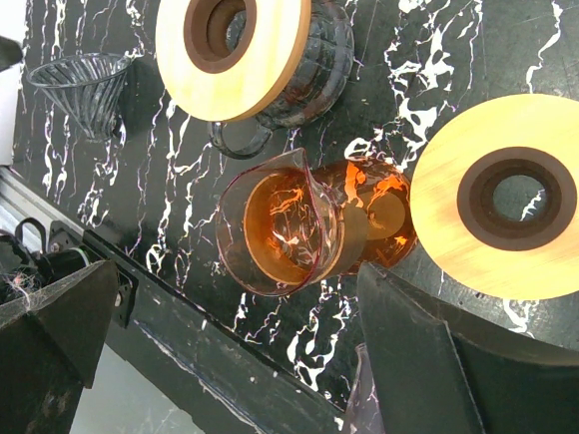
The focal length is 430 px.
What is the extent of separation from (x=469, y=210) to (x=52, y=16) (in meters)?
0.588

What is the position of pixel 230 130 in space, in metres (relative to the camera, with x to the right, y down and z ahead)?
(-0.057, -0.083, 0.410)

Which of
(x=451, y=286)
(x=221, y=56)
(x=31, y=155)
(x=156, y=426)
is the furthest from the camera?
(x=31, y=155)

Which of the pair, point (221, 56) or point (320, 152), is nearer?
point (221, 56)

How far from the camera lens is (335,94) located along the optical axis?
1.066 feet

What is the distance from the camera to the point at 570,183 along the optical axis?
0.246 m

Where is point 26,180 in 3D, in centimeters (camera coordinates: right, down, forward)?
(-41.1, -5.8, 64.3)

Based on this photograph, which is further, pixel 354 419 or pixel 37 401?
pixel 354 419

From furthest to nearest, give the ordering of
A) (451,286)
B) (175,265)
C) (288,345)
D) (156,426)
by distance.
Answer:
1. (156,426)
2. (175,265)
3. (288,345)
4. (451,286)

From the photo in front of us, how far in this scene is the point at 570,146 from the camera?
245mm

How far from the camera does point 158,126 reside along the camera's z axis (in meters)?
0.464

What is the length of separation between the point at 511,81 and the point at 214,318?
32.9 cm

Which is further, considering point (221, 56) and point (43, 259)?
point (43, 259)

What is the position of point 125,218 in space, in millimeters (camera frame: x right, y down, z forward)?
(-199, 2, 508)

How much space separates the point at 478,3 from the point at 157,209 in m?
0.352

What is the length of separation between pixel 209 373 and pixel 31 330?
1.276 ft

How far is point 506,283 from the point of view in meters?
0.267

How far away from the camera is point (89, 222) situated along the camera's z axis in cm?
55.3

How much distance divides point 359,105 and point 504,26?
0.341 ft

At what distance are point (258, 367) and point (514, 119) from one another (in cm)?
29.9

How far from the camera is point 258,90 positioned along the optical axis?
0.256 m

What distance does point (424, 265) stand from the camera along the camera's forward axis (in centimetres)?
31.9

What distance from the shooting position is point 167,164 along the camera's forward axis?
18.13 inches
